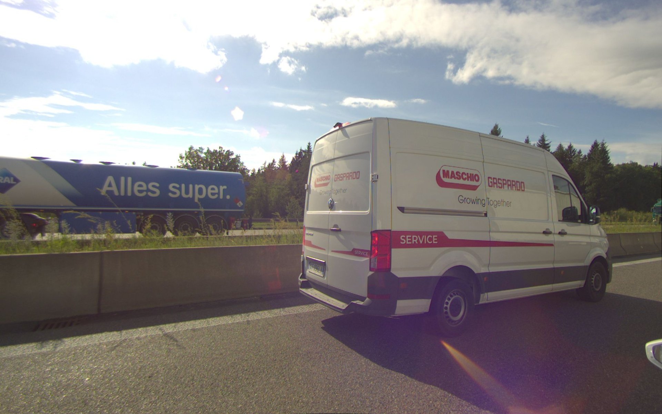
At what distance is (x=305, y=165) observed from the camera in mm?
3255

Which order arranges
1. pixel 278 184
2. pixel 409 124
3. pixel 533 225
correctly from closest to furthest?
1. pixel 278 184
2. pixel 409 124
3. pixel 533 225

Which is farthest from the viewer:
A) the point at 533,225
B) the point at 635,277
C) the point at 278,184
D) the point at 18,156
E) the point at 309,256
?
the point at 18,156

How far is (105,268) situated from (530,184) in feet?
21.4

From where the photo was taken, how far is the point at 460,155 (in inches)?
171

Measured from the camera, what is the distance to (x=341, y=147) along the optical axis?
3451mm

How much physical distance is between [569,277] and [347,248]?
4.36 metres

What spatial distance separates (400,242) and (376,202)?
0.50 m

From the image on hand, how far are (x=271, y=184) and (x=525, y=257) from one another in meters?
3.78

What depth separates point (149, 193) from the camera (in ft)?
49.5

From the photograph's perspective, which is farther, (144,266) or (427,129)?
(144,266)

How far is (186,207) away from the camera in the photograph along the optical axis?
15.8 m

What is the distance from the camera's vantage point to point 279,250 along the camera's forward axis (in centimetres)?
333

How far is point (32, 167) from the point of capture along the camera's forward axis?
43.2 feet

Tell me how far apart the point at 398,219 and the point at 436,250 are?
637mm

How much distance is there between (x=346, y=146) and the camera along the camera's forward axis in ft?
11.6

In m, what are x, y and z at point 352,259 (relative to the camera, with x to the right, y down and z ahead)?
(0.19, 0.48, 3.40)

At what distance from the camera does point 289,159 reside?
11.1 ft

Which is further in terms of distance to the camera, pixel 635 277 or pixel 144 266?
pixel 635 277

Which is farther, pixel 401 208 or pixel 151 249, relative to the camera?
pixel 151 249

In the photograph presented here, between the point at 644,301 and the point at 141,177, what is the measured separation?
16795 millimetres

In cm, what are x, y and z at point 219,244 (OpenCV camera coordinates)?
(-213, 63, 636)

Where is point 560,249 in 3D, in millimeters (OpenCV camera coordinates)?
(3596, 617, 5377)
